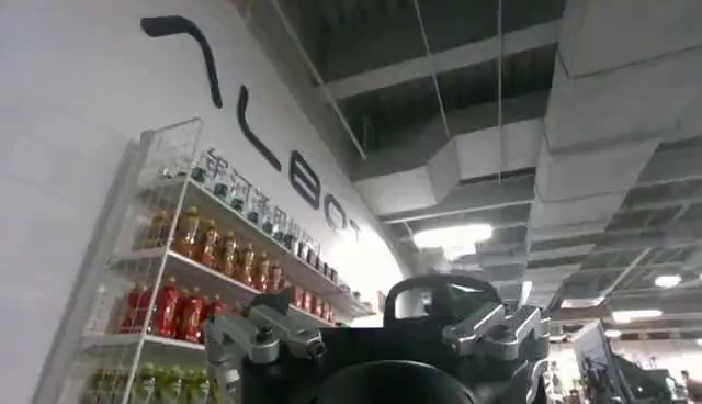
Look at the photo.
camera-to-surface at (x=26, y=320) distance: 97 cm.
greater camera distance (the surface at (x=380, y=31), the surface at (x=199, y=359)): The surface at (x=380, y=31).
the surface at (x=58, y=306) z-depth: 104 cm.
point-to-point distance the surface at (x=199, y=359)–the surface at (x=380, y=31): 278 cm.
far object the surface at (x=80, y=56) vs the surface at (x=405, y=46): The surface at (x=405, y=46).
the surface at (x=61, y=338) z distance from camera: 102 cm.
spatial distance the surface at (x=58, y=306) to the surface at (x=61, y=338): 9 cm.
